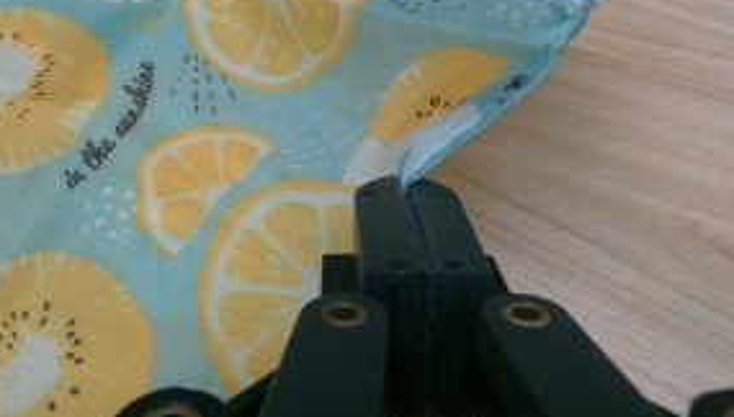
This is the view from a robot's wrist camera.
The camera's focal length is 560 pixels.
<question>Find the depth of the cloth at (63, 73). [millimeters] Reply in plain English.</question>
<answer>The camera is 170 mm from the cloth at (63, 73).</answer>
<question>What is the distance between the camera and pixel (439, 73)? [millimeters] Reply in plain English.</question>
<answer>It's about 152 mm away.</answer>
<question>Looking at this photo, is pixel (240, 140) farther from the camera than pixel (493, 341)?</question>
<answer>yes</answer>
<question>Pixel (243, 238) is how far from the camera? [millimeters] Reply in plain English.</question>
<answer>Looks like 138 mm.</answer>
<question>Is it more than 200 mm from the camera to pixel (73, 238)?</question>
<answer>no</answer>
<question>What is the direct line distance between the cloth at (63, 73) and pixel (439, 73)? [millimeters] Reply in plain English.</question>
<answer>Somewhere around 116 mm.</answer>
